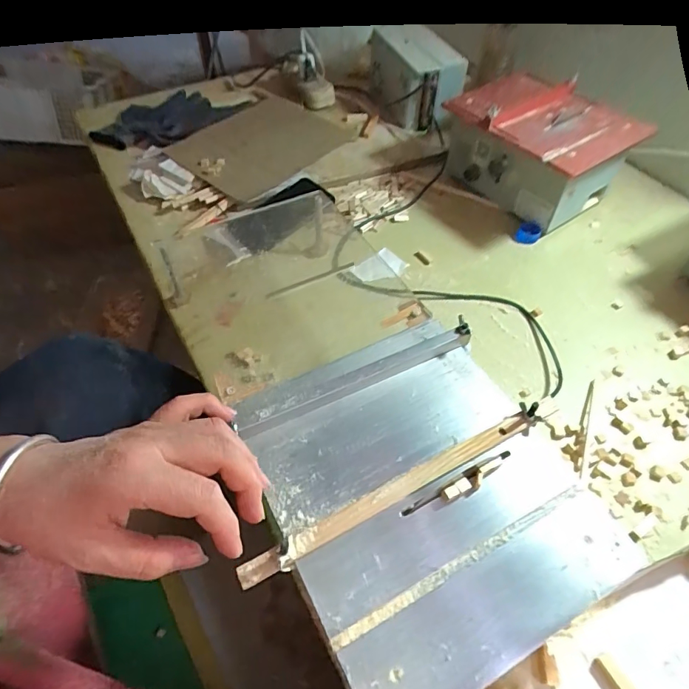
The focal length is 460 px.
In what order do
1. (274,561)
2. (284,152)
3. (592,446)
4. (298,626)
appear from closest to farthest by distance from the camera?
(274,561)
(592,446)
(298,626)
(284,152)

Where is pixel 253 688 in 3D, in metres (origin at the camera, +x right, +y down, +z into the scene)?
(-0.116, 0.439, 0.593)

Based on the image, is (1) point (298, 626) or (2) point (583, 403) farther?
(1) point (298, 626)

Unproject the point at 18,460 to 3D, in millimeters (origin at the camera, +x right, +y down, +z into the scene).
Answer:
(-182, 65, 259)

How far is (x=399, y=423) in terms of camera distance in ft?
1.302

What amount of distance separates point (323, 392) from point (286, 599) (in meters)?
0.383

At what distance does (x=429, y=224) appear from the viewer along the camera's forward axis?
68.1cm

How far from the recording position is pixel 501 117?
2.090 feet

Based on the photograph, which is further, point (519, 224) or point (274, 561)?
point (519, 224)

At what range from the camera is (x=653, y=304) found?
600mm

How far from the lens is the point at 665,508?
0.447 metres

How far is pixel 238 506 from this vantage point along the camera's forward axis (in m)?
0.290

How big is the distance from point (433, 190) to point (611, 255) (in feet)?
0.886

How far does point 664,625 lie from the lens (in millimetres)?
386

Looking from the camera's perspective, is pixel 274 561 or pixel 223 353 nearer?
pixel 274 561

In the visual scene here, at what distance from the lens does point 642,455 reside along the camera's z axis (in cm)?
47.7

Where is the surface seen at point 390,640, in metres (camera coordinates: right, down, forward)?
(0.030, 0.194, 0.304)

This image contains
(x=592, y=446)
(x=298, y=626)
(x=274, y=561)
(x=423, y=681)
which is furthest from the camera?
(x=298, y=626)

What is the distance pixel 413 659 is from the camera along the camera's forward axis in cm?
29.8

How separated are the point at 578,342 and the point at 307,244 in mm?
365

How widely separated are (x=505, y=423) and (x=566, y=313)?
0.878ft

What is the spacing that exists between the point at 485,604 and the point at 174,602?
45.8 cm

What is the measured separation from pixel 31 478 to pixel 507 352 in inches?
18.84
